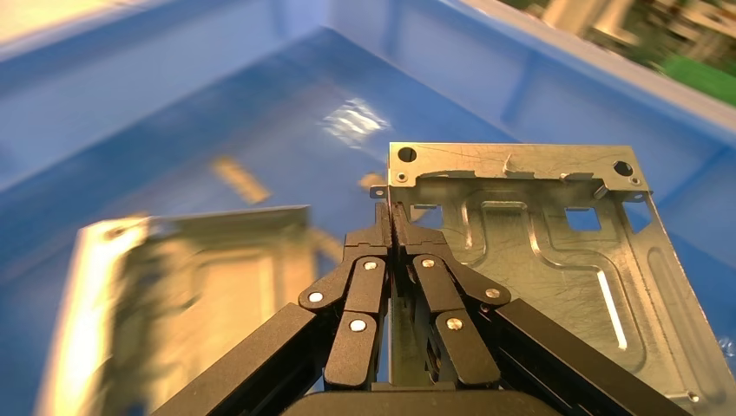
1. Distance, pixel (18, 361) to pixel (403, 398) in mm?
212 millimetres
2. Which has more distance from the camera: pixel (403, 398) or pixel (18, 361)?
pixel (18, 361)
